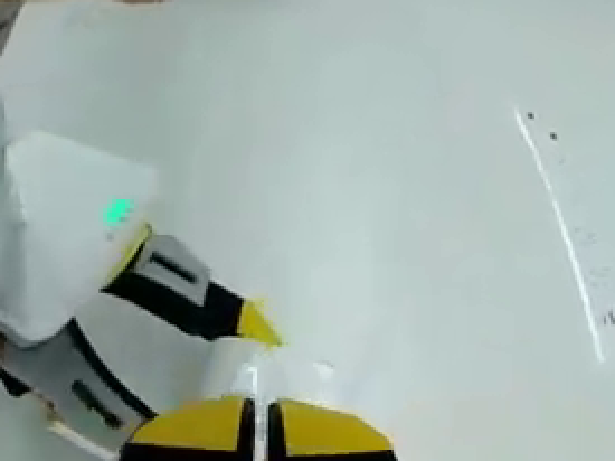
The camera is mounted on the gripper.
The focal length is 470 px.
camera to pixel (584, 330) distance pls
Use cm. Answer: Roughly 36.5 centimeters.
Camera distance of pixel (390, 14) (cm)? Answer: Somewhere near 52.3 centimeters.
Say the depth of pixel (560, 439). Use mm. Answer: 321 millimeters or so.
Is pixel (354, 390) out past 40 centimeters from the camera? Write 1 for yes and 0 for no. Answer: 0
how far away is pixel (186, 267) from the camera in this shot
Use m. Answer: I'd estimate 0.235 meters.
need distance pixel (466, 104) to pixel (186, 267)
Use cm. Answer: approx 35.8 centimeters
